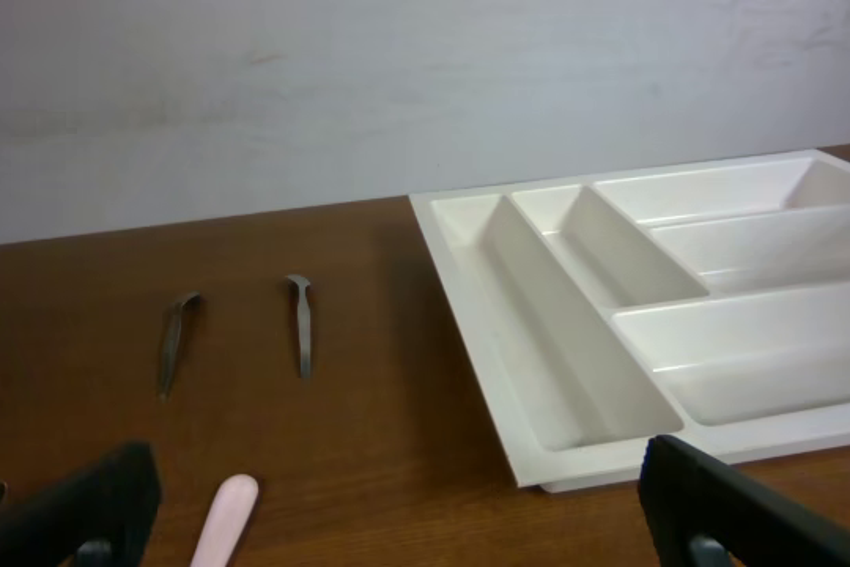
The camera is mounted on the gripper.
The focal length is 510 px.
Robot gripper question: is the pink handle near (235, 498) more than 0.1 m from the fingertips in a straight line?
[1] No
[2] Yes
2
Taking the pink handle near (235, 498) as the reference point, is the tray near (616, 359) to the right or to the left in the picture?
[1] left
[2] right
2
Relative to the photo, should the pink handle near (235, 498) be pushed down or up so it arrives at the tray near (616, 359)?
[1] down
[2] up
2
